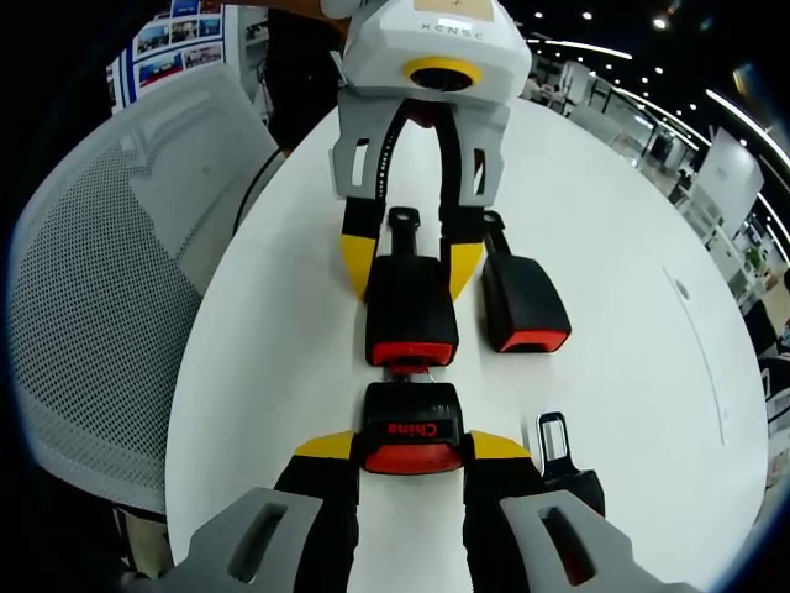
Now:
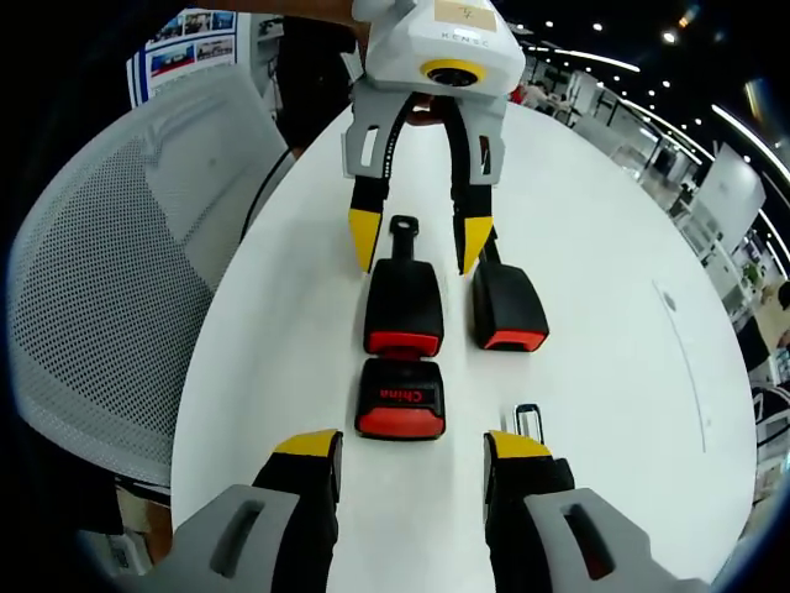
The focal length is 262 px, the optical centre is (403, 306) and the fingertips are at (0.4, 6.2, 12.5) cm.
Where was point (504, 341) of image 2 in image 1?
[522, 343]
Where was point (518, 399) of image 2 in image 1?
[541, 408]
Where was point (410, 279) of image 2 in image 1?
[414, 278]
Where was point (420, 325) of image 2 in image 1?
[430, 332]
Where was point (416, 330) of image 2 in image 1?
[426, 338]
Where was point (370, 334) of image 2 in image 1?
[373, 345]
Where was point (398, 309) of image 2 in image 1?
[403, 315]
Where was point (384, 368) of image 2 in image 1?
[391, 394]
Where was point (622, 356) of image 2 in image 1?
[642, 351]
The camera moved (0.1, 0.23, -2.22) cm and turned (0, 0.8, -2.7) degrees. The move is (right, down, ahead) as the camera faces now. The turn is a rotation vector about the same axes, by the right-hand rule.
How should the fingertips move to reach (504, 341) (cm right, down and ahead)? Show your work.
Same point in image 1: (522, 343)
Lens distortion: too large to triangulate
Depth by eye ≈ 18.0 cm
Right of the camera ≈ 7.4 cm
Down from the camera ≈ 2.6 cm
From the fingertips = (right, down, depth) - fingertips = (7.4, 2.6, 18.0) - (0.4, 6.2, 12.5) = (7.0, -3.6, 5.5) cm
Between the fingers? no
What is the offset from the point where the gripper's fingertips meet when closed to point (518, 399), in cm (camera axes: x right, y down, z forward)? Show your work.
Same point in image 1: (541, 408)
Lens distortion: too large to triangulate
Depth by eye ≈ 17.2 cm
Right of the camera ≈ 8.5 cm
Down from the camera ≈ 6.9 cm
From the fingertips = (right, down, depth) - fingertips = (8.5, 6.9, 17.2) - (0.4, 6.2, 12.5) = (8.1, 0.7, 4.7) cm
Between the fingers? no
